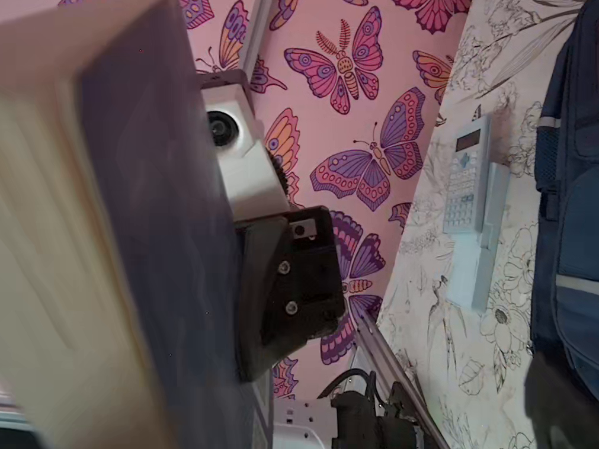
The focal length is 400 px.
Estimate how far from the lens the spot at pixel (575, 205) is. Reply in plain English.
The image puts the spot at pixel (575, 205) at a depth of 0.343 meters.
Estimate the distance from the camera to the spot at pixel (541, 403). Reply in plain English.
Seen from the camera, the spot at pixel (541, 403) lies at a depth of 0.090 meters.
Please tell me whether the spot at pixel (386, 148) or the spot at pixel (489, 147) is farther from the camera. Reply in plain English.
Seen from the camera, of the spot at pixel (386, 148) and the spot at pixel (489, 147) the further one is the spot at pixel (386, 148).
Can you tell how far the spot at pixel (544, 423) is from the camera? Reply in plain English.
The depth at the spot at pixel (544, 423) is 0.089 meters.
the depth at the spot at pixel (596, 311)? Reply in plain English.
The spot at pixel (596, 311) appears at a camera distance of 0.306 meters.
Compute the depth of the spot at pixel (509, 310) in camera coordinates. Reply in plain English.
The spot at pixel (509, 310) sits 0.490 meters from the camera.
